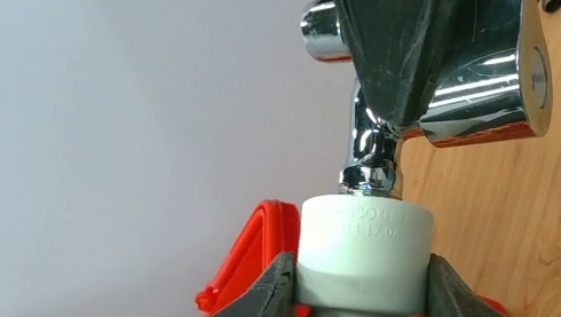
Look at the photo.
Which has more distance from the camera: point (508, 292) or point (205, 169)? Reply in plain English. Farther: point (205, 169)
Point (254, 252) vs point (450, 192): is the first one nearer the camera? yes
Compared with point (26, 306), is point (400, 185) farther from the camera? no
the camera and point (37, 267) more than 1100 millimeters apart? no
